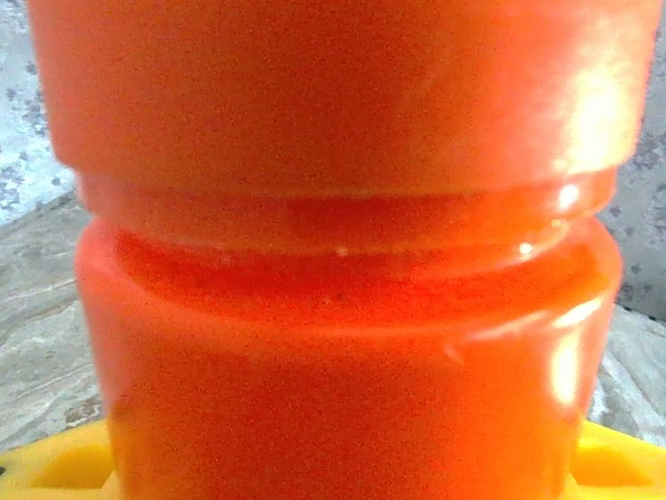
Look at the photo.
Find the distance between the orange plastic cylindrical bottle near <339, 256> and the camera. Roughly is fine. Approximately 5 cm
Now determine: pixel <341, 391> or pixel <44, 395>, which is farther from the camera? Pixel <44, 395>
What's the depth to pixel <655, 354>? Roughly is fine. Approximately 51 cm
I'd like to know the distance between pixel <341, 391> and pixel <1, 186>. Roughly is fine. Approximately 56 cm
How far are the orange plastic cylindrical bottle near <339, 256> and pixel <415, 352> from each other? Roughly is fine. Approximately 1 cm
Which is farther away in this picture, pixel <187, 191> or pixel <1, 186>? Pixel <1, 186>
